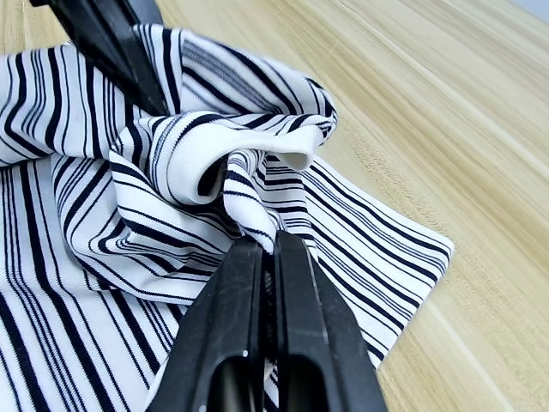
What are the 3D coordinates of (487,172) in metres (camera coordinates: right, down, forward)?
(0.176, -0.041, 0.214)

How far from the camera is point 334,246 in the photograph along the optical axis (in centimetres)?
15.0

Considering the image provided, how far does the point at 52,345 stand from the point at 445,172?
10.20 inches

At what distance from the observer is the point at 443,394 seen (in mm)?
117

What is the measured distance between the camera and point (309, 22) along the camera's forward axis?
1.048ft

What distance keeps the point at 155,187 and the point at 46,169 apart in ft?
0.314

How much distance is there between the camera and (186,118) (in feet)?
0.304

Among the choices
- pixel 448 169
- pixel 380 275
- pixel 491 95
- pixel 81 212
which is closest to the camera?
pixel 81 212

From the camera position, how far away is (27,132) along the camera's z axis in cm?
12.1

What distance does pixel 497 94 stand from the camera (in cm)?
29.6

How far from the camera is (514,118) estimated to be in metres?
0.272

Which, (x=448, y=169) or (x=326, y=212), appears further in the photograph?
(x=448, y=169)

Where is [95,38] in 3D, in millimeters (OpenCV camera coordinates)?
(-63, -65, 91)

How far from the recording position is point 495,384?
12.2cm

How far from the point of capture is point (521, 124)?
268 mm

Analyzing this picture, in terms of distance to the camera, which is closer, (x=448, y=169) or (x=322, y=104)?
(x=322, y=104)

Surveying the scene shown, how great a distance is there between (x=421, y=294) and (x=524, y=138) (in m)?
0.235

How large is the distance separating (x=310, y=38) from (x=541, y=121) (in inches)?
10.71

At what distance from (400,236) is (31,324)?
0.188m

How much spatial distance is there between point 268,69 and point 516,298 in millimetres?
186

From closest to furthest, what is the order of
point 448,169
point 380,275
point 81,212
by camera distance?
1. point 81,212
2. point 380,275
3. point 448,169

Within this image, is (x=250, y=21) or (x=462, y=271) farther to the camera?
(x=250, y=21)

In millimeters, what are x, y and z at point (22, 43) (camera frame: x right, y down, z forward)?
(-206, -147, 207)
